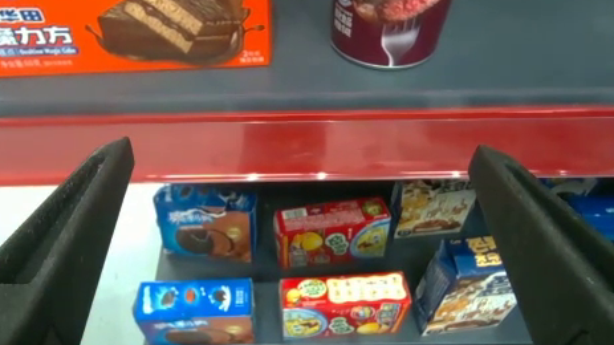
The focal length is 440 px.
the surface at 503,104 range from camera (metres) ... 0.248
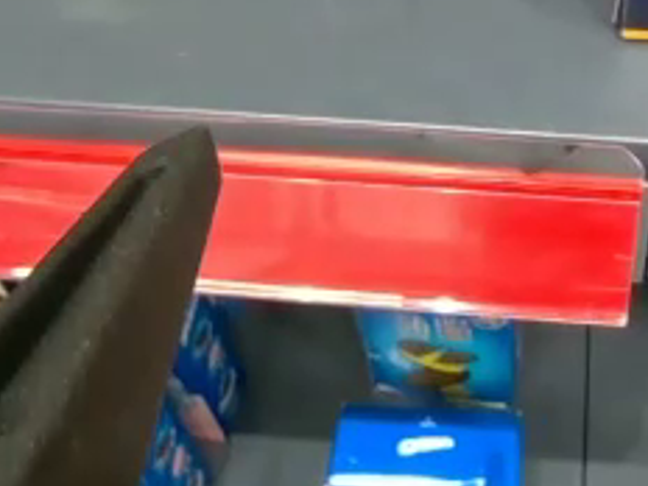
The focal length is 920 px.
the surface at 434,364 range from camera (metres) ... 0.565
